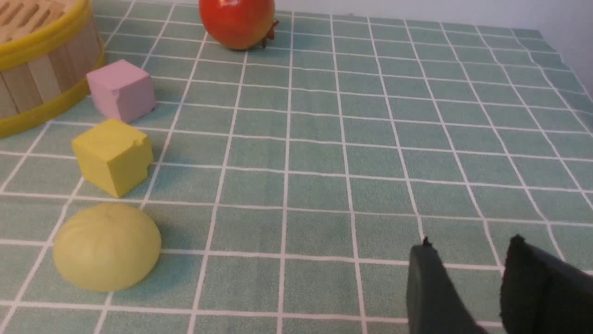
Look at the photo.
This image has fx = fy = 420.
How far away from the viewer does the yellow-green bun at column 107, row 247 sit? Give it in centimetres. No need to be exact. Use a full sentence.
The photo places the yellow-green bun at column 107, row 247 at a depth of 22 cm.

what depth is the spot at column 558, row 178 at
Give it in centimetres. No need to be exact. Use a full sentence.
The z-distance from the camera to the spot at column 558, row 178 is 35 cm.

Now find how far the spot at column 558, row 178 is from the yellow-green bun at column 107, row 247. Give it in centimetres. No need to be exact. Use a full sentence.
The 3D distance between the yellow-green bun at column 107, row 247 and the spot at column 558, row 178 comes to 35 cm.

